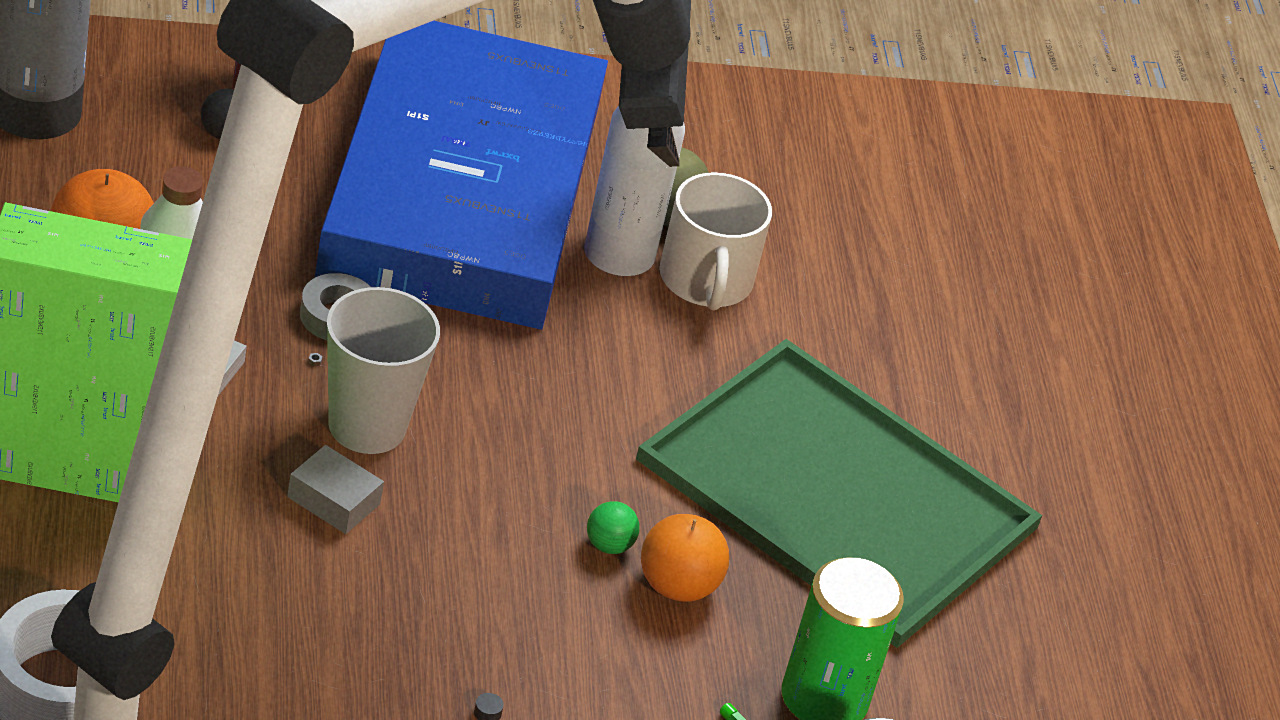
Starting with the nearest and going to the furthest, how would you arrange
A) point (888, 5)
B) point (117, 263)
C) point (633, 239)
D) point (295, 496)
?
point (117, 263)
point (295, 496)
point (633, 239)
point (888, 5)

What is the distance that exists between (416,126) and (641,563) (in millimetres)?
478

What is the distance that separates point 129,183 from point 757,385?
1.715ft

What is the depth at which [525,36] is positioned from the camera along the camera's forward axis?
4046mm

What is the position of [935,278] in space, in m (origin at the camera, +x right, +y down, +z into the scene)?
(0.249, -0.069, 2.891)

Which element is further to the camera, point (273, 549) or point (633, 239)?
point (633, 239)

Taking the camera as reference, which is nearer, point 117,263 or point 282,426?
point 117,263

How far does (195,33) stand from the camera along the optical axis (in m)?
2.958

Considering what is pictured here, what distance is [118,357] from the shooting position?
2.446m

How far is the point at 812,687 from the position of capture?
8.119 ft

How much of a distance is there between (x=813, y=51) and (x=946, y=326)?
131.7 centimetres

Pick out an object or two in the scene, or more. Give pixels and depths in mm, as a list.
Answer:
- block (335,489): 2560 mm
- cap (488,707): 2449 mm

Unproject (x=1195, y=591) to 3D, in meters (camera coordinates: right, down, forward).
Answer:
(0.432, 0.180, 2.673)

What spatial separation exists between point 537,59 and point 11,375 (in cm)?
64.4

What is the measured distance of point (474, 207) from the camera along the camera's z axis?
2.775m

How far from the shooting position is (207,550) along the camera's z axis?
8.292 ft

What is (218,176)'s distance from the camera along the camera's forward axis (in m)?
2.007

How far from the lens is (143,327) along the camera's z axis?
242.4cm
